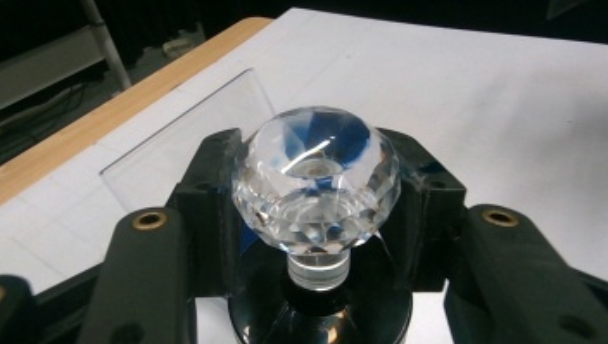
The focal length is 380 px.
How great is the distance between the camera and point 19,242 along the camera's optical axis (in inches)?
11.55

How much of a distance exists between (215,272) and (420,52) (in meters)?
0.466

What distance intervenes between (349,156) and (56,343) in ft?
0.218

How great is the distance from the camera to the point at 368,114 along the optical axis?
1.287ft

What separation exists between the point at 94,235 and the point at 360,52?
379mm

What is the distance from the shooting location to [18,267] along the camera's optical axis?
10.81 inches

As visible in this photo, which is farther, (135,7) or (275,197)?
(135,7)

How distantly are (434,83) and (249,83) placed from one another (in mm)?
235

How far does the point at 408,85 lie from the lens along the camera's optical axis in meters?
0.429

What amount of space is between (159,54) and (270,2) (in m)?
1.245

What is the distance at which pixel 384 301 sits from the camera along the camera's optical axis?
106mm

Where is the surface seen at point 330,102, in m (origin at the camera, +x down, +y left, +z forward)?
(-0.075, -0.029, 0.414)

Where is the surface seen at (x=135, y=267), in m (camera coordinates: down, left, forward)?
(0.016, 0.029, 0.062)

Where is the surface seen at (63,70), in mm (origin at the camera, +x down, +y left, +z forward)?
(-431, 1019, 1546)

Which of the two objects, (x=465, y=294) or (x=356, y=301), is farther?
(x=356, y=301)

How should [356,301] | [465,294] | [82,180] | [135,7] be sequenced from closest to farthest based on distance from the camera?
[465,294] → [356,301] → [82,180] → [135,7]

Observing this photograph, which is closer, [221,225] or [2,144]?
[221,225]

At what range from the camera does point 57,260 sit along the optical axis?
0.277 meters

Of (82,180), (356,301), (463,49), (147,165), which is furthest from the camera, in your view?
(463,49)

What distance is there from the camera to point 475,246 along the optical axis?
0.072 metres

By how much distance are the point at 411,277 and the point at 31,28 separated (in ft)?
5.925

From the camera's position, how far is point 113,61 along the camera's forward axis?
1.622 meters

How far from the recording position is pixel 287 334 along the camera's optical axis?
0.098 meters
